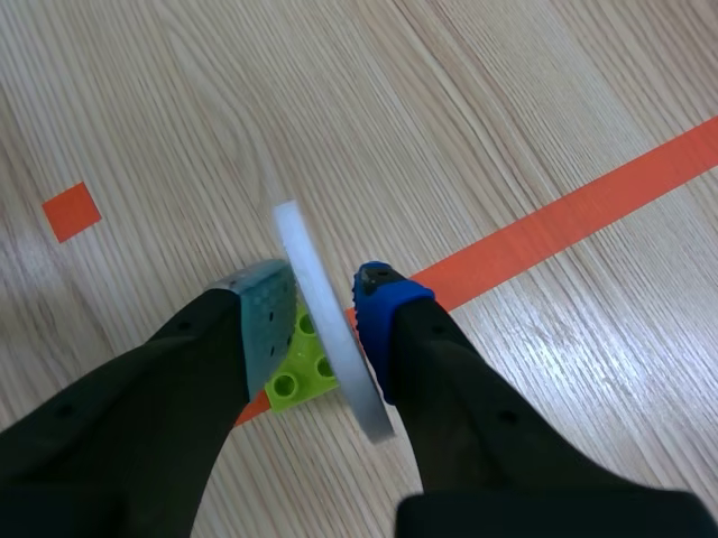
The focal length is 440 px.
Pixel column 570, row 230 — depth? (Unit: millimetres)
Approx. 192mm
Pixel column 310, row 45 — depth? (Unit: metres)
Approx. 0.208m
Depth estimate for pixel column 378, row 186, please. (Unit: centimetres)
Approx. 19.5cm
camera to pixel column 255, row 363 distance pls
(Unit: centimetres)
Approx. 11.1cm
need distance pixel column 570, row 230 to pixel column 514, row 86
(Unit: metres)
Approx. 0.073m
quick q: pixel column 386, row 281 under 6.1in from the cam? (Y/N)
Y
